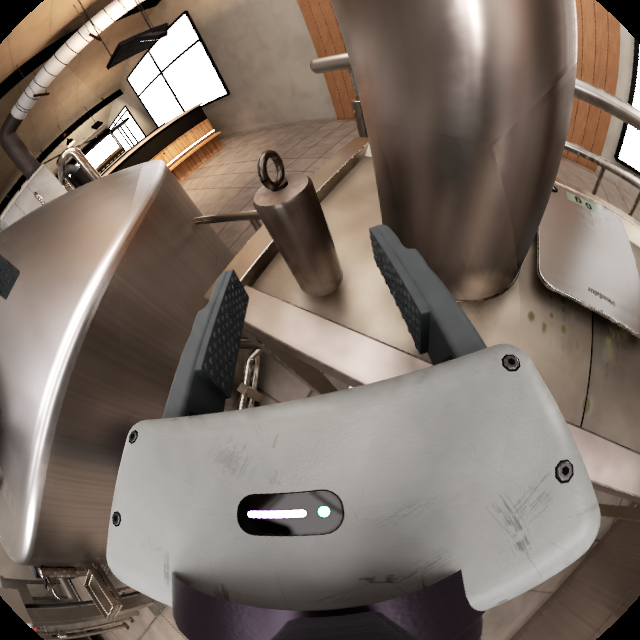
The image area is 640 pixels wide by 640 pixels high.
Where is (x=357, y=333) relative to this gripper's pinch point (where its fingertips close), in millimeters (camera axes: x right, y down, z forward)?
(40, 46, 70)

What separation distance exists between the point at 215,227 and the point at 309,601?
2.475 metres

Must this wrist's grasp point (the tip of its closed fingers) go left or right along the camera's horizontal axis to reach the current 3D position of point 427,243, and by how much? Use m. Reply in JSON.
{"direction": "right", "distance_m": 0.090}

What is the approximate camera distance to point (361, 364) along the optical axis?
198 mm

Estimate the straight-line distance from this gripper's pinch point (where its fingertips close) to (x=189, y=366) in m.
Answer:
0.086

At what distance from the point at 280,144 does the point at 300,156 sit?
750 mm

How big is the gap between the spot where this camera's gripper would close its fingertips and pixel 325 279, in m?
0.093

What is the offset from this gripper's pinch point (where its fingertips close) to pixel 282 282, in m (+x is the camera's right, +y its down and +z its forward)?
(-0.033, -0.007, 0.137)

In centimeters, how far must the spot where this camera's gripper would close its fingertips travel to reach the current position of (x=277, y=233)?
5.7

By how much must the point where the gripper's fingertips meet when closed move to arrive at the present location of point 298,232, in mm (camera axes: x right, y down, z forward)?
(-7, -31, 40)

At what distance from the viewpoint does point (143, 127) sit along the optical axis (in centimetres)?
474.8

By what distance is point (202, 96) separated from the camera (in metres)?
3.253

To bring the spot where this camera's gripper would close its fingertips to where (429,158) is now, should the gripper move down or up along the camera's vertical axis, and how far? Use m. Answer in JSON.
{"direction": "up", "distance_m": 0.057}

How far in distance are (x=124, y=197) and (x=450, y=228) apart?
1.033 m

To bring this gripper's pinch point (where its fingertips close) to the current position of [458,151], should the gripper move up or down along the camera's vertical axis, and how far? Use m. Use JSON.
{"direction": "up", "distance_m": 0.054}

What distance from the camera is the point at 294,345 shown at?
0.732ft

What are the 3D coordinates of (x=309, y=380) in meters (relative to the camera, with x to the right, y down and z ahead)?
(-0.022, 0.125, 0.517)

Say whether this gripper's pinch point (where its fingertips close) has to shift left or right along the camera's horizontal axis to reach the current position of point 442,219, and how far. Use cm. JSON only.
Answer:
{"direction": "right", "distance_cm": 9.0}

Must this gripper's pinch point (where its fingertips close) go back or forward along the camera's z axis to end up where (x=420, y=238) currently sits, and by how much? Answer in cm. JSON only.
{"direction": "forward", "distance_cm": 3.3}

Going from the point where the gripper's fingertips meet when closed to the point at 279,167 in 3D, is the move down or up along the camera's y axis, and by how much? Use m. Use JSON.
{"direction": "up", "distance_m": 0.078}
